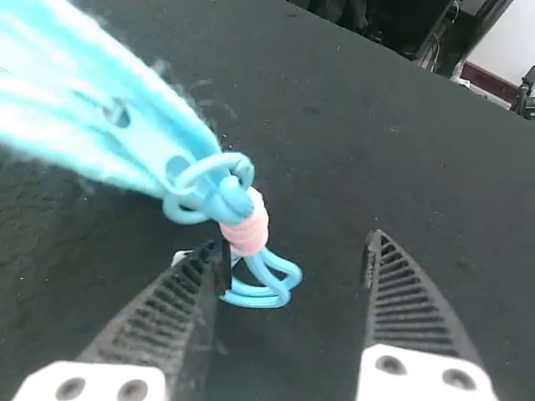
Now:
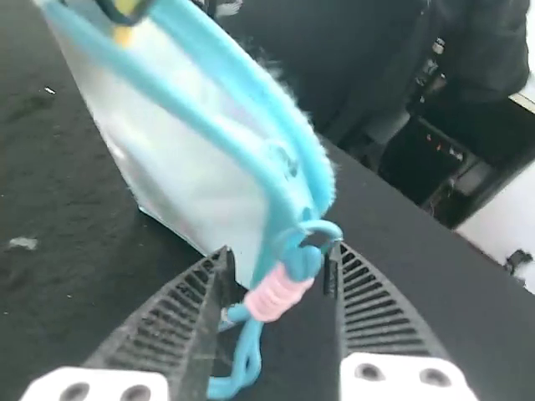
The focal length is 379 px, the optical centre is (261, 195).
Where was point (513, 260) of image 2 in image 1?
[529, 78]
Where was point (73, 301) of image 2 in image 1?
[24, 282]
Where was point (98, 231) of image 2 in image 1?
[30, 198]
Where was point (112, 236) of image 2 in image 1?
[48, 199]
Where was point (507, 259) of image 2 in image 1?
[523, 79]
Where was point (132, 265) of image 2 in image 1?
[79, 224]
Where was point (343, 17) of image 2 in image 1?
out of view
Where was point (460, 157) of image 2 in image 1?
out of view
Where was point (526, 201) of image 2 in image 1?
out of view
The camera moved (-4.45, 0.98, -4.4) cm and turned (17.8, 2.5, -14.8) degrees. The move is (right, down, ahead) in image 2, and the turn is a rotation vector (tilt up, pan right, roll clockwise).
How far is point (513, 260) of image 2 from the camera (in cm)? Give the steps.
Same point in image 1: (529, 78)
Lens distortion: small
Without the rotation = (529, 78) rotated by (-17.8, -2.5, 14.8) degrees = (506, 266)
Parallax in x = 506 − 513 = -7 px, too small to triangulate
Depth by eye ≈ 145.9 cm
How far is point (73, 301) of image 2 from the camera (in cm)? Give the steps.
Same point in image 1: (24, 282)
Lens distortion: small
Without the rotation = (24, 282) rotated by (-17.8, -2.5, 14.8) degrees = (-59, 344)
Parallax in x = -59 − 73 = -132 px
Pixels from centre = -59 − 261 = -320 px
Depth = (focal length × move right − pixels from centre × move ahead) / parallax = (379 × (-4.45) − (-320) × (-4.4)) / (-132) = (-1686.55 − 1408) / (-132) = -3094.55 / (-132) = 23.4 cm
